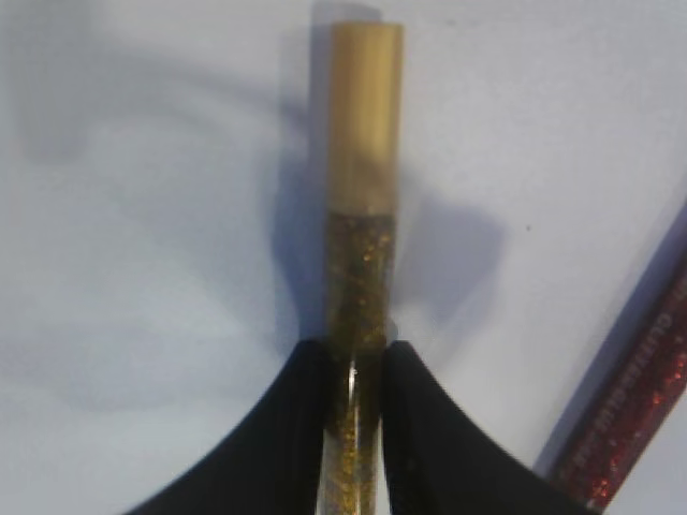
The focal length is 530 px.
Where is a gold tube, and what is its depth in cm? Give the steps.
Pixel: (365, 161)
Edge pixels: (326, 267), (391, 269)
Span in pixels = sqrt((391 - 326)^2 + (269 - 267)^2) = 65 px
Actual span ≈ 1.3 cm
Depth = focal length * actual span / span in pixels = 530 * 1.3 / 65 = 10.6 cm
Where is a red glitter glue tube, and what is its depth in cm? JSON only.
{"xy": [632, 408], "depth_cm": 12.6}
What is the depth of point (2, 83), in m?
0.09
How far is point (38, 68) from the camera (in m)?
0.09
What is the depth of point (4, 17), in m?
0.09
